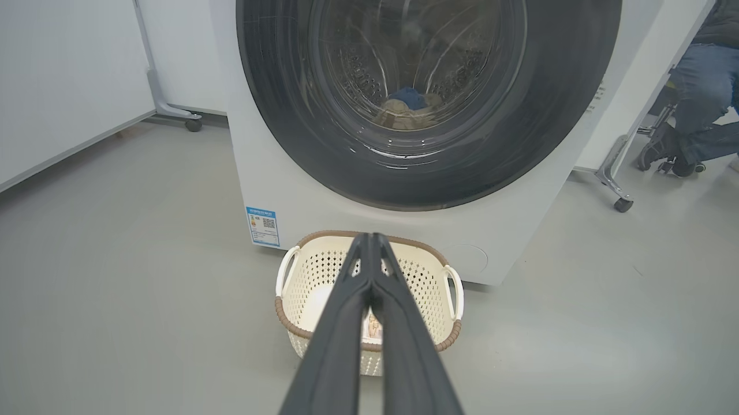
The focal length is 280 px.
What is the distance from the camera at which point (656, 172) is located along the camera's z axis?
1361mm

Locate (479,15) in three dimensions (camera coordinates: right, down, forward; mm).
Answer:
(162, -272, 403)

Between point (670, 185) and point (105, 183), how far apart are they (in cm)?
224.7

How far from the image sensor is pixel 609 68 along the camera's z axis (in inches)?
13.97

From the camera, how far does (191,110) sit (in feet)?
3.723

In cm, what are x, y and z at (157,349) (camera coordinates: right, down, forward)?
(-36.3, 25.4, 47.2)

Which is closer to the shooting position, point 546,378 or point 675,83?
point 546,378

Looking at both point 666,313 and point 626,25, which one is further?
point 666,313

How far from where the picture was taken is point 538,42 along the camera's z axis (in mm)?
348

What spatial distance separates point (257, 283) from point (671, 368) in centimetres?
86.7

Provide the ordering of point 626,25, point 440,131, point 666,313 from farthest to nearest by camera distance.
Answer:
point 666,313
point 440,131
point 626,25

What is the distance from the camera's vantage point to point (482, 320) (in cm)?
58.2

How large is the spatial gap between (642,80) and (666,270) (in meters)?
0.631

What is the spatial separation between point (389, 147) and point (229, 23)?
29.7cm

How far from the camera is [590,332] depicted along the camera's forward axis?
1.917ft

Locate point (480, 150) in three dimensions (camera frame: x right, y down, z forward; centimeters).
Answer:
(17.0, -7.8, 42.8)

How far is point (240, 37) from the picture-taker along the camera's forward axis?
370mm

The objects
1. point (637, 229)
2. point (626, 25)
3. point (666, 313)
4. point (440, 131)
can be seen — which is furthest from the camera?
point (637, 229)

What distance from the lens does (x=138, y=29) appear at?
935 mm

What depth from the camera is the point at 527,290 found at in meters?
0.662

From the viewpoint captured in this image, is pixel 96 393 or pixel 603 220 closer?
pixel 96 393

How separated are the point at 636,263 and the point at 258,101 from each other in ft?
3.455

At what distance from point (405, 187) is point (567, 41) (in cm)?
28.2
